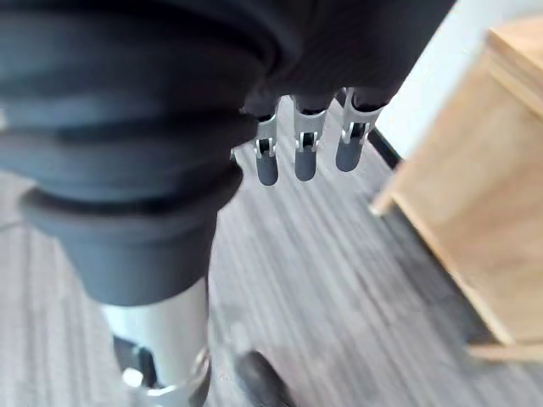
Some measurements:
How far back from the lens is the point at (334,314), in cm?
67.8 centimeters
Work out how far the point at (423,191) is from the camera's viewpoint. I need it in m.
0.682 meters
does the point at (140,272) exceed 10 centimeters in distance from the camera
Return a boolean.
False
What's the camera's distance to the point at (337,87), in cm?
8.7 centimeters
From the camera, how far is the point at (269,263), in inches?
29.1 inches
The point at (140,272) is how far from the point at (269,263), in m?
0.678 meters
